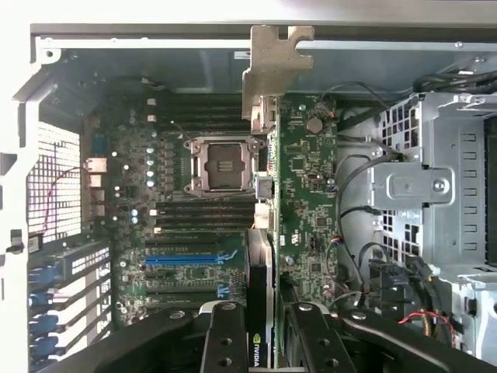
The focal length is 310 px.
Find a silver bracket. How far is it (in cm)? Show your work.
Location: (402, 186)
Endpoints: (370, 186), (453, 186)
Size in pixels = 453 - 370 = 83 px
Physical size ≈ 8.7 cm
Depth = focal length × physical size / size in pixels = 310 × 8.7 / 83 = 32.5 cm
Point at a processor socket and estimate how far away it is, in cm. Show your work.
Location: (225, 161)
Endpoints: (191, 166), (257, 166)
Size in pixels = 257 - 191 = 66 px
Physical size ≈ 8.2 cm
Depth = focal length × physical size / size in pixels = 310 × 8.2 / 66 = 38.5 cm
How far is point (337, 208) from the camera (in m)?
0.386
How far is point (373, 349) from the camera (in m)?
0.092
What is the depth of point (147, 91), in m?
0.370
